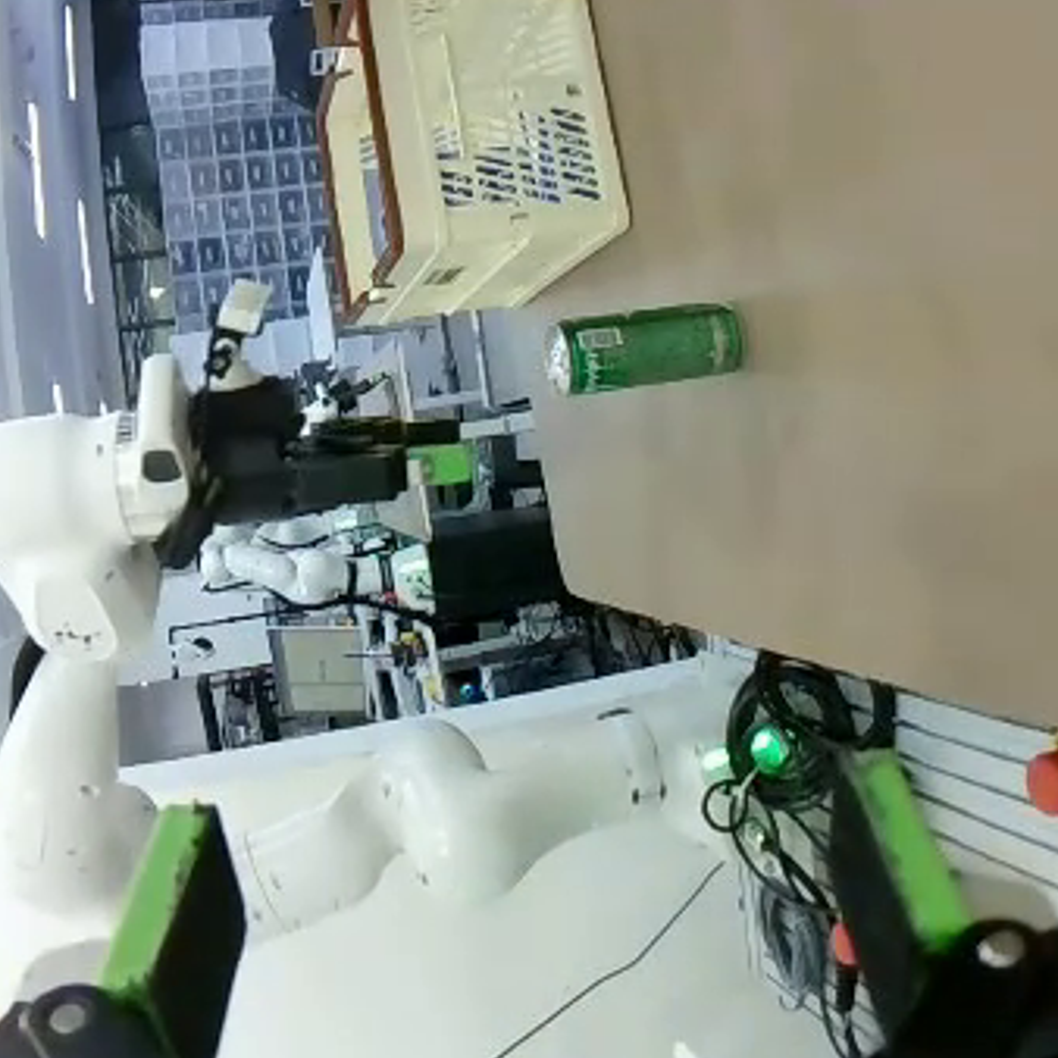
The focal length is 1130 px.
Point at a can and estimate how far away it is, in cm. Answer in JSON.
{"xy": [643, 349], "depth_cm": 76.5}
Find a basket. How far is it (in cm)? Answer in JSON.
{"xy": [474, 129], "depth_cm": 93.8}
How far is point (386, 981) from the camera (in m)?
1.524
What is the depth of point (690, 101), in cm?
80.3
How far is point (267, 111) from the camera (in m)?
5.807
